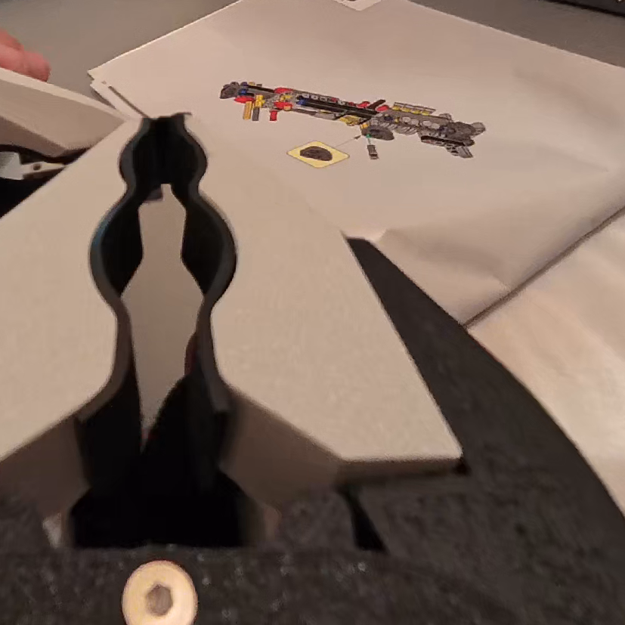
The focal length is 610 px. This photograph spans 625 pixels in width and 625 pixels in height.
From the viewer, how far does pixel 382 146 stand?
28.5 centimetres

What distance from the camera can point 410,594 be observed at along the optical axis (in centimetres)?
5.9

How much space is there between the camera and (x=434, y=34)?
0.35m

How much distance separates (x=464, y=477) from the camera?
7.3 cm

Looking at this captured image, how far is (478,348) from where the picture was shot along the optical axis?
0.284 feet

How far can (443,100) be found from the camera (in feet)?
1.02
